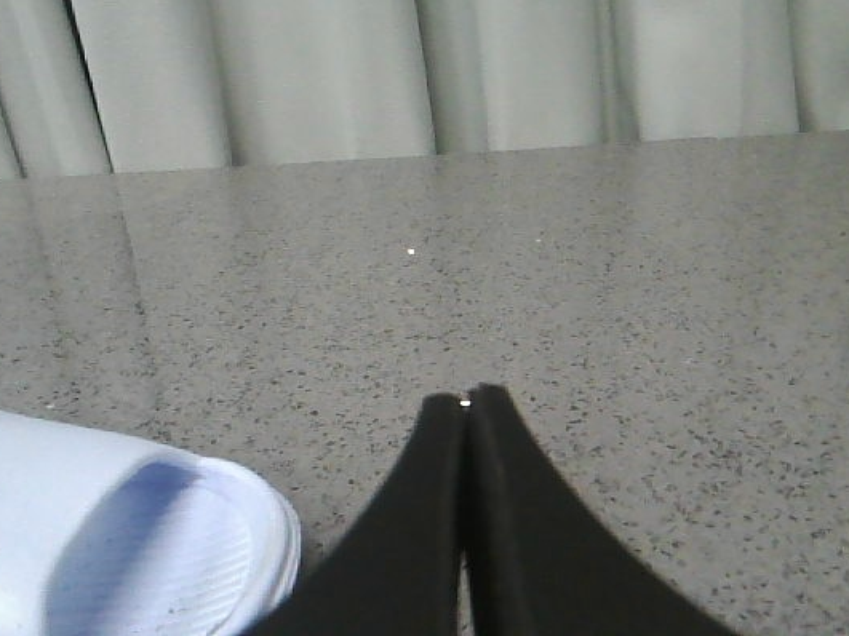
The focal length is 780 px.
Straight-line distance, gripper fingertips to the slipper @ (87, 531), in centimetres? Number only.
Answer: 12.7
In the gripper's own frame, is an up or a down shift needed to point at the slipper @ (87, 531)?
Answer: down
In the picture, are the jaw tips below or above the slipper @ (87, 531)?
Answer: above
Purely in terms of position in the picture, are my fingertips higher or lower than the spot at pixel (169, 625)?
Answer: higher
